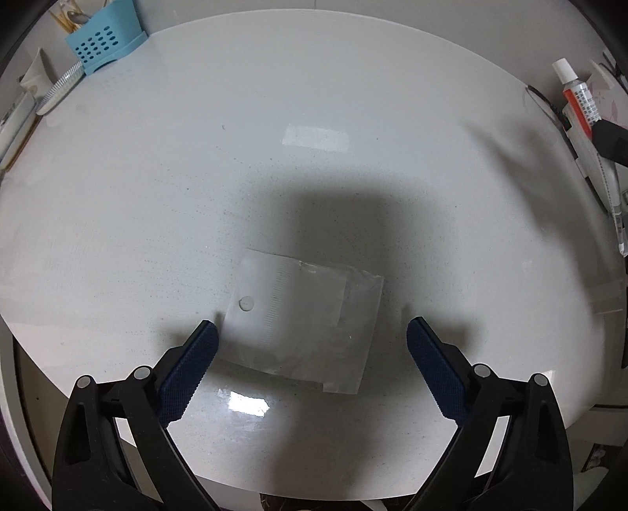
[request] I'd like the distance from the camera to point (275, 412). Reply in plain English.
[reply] I'd estimate 10.9 centimetres.
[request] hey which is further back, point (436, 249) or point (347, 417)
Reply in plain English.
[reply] The farther one is point (436, 249).
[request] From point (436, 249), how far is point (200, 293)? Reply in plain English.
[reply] Approximately 13.9 centimetres.
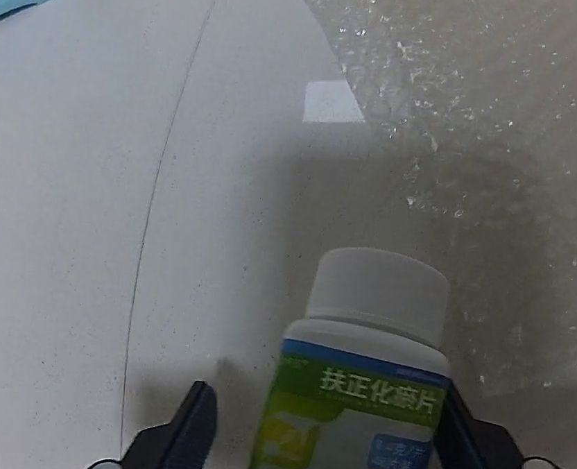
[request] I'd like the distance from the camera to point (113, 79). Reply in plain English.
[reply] I'd estimate 19.5 centimetres.
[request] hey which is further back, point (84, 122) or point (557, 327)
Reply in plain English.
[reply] The farther one is point (84, 122).
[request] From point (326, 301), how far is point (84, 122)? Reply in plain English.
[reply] Approximately 15.6 centimetres.
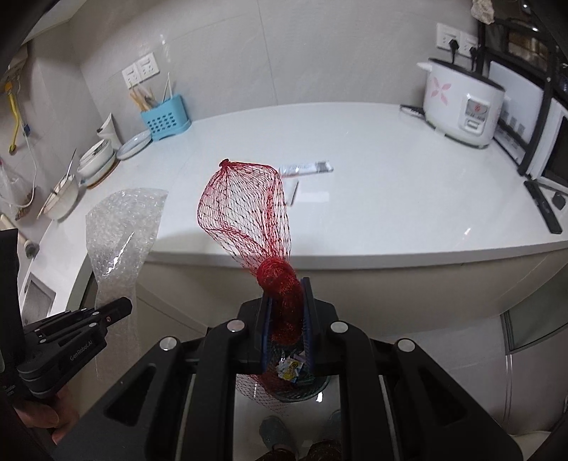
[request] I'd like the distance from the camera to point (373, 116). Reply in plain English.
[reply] I'd estimate 51.2 centimetres.
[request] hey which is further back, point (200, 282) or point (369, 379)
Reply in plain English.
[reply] The farther one is point (200, 282).
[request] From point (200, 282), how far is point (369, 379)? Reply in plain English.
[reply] Approximately 46.5 centimetres.
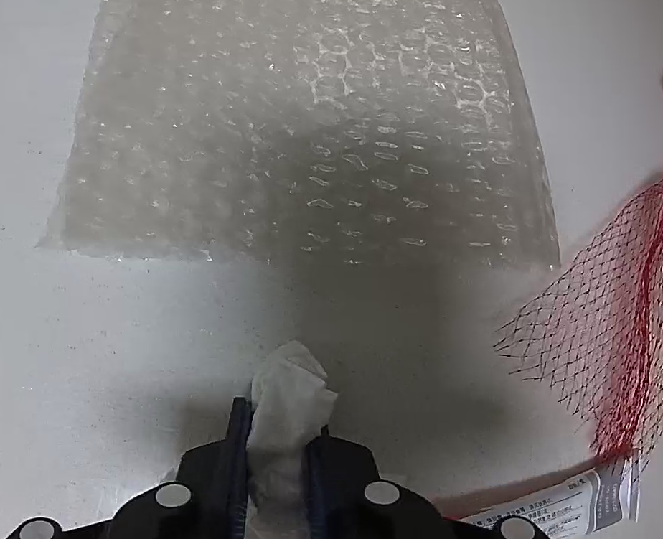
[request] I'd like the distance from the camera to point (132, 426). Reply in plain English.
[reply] I'd estimate 11.9 centimetres.
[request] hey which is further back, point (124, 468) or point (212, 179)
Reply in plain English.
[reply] The farther one is point (212, 179).
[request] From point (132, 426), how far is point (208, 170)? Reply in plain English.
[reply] Approximately 8.7 centimetres.
